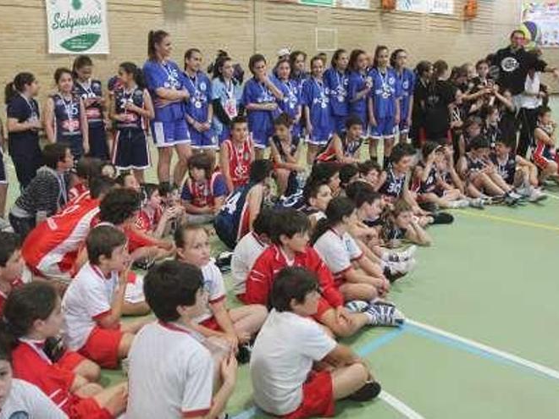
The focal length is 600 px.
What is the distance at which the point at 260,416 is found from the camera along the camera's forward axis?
10.0ft

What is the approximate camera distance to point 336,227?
419 cm

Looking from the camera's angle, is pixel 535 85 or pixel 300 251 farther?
pixel 535 85

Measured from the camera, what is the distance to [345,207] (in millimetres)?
4082

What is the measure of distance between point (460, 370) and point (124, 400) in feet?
6.42

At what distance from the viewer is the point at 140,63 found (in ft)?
40.6

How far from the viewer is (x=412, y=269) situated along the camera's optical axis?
5136 mm

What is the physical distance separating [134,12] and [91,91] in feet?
20.5

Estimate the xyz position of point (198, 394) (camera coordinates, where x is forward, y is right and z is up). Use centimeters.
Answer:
(228, -31, -70)

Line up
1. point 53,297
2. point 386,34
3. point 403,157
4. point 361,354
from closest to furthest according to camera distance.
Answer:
1. point 53,297
2. point 361,354
3. point 403,157
4. point 386,34

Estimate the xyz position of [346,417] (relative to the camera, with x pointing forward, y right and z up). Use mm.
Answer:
(3072, 340, -1055)

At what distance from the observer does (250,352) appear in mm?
3588

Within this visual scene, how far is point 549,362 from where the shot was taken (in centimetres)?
364

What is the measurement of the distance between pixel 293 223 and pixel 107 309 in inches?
46.7

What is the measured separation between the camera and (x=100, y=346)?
10.8ft

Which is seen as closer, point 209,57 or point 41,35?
point 41,35

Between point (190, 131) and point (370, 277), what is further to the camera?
point (190, 131)

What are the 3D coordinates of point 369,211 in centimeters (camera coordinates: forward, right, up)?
(497, 74, -1)

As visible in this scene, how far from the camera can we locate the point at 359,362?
3.10 m

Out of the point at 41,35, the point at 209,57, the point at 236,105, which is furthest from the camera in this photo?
the point at 209,57

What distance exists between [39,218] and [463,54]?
1883 centimetres

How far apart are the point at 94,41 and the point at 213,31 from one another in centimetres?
304

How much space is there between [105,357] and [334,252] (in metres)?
1.64
